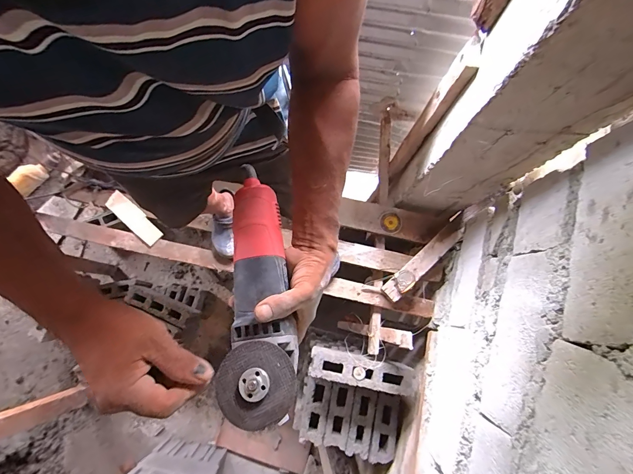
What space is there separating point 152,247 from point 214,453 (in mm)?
1463

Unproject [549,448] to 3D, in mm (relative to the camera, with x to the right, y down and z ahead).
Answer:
(406, 370, 553)

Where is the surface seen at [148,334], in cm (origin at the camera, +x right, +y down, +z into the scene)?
(-14.6, 8.4, 27.5)

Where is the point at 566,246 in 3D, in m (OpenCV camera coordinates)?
(0.514, 0.019, 0.652)

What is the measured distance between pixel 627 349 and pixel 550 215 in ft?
1.123

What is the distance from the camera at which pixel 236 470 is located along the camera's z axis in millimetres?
2007

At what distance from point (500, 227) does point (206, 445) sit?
2.091 meters

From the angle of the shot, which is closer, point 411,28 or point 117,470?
point 411,28

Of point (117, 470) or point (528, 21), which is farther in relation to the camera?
point (117, 470)

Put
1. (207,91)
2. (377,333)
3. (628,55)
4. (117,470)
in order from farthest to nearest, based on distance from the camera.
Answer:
(117,470)
(377,333)
(628,55)
(207,91)

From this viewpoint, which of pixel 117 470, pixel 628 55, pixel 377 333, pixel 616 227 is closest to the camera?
pixel 628 55

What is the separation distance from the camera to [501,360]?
781 mm

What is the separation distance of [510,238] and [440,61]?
2.110ft

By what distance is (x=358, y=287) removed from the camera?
4.007ft

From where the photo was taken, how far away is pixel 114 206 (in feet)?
4.157

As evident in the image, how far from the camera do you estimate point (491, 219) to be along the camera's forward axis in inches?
40.09

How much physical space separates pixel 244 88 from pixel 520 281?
31.09 inches

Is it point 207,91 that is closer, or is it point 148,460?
point 207,91

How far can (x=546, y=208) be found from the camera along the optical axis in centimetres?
74.4

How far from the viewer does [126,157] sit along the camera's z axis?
360 millimetres

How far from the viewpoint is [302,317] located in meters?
0.384

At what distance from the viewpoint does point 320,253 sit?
0.390 m

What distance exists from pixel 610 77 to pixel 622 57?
0.183 ft
